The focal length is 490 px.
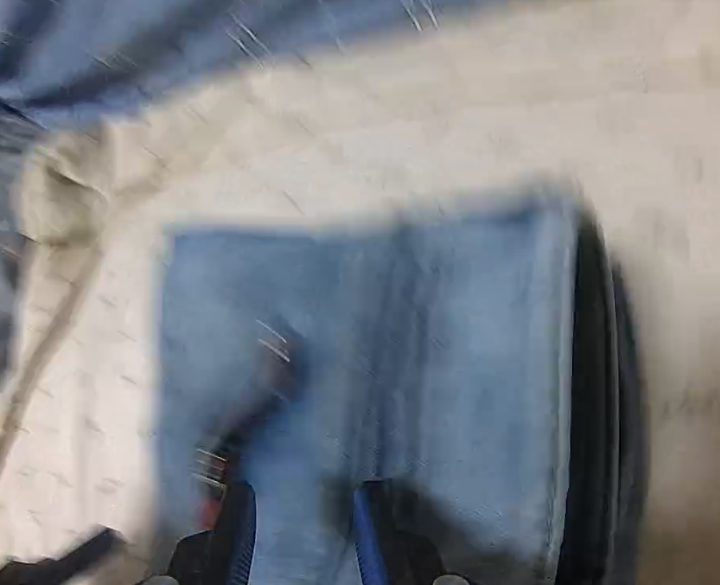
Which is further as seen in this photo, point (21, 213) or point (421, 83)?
point (21, 213)

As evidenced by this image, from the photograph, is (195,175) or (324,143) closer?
(324,143)

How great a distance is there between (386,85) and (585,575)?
32.7 cm

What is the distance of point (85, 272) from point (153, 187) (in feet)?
0.360

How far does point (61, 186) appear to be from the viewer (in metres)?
0.440

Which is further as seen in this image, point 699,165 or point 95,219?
point 95,219

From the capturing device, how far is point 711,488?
129 mm

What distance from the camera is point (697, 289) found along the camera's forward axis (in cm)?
16.6

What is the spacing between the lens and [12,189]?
51.2 centimetres

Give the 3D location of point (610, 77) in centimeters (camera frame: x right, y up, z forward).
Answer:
(15.0, 13.1, 24.6)

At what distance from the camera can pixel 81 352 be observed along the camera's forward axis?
36.4 centimetres

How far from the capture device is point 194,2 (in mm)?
394

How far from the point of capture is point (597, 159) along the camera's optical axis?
0.727 ft

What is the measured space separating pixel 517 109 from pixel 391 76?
115 millimetres

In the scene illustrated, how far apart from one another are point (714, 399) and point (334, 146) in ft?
0.905

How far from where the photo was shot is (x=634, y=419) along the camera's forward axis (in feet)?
0.512

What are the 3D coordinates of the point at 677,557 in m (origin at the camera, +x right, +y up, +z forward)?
(0.112, -0.083, 0.123)
